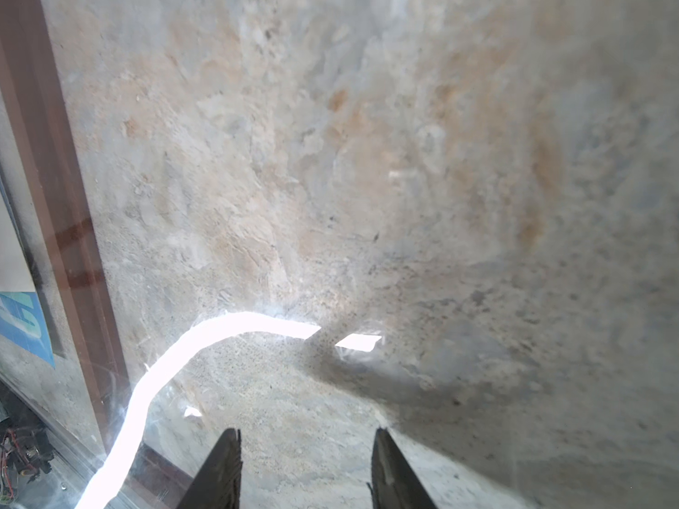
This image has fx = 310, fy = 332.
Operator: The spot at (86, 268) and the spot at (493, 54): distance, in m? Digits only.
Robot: 0.213
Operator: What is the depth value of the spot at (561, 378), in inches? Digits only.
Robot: 3.1
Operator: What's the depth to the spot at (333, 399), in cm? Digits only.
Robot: 11.1
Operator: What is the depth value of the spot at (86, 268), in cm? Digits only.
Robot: 16.9
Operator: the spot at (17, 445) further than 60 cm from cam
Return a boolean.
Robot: False
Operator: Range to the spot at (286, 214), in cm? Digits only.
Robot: 10.0
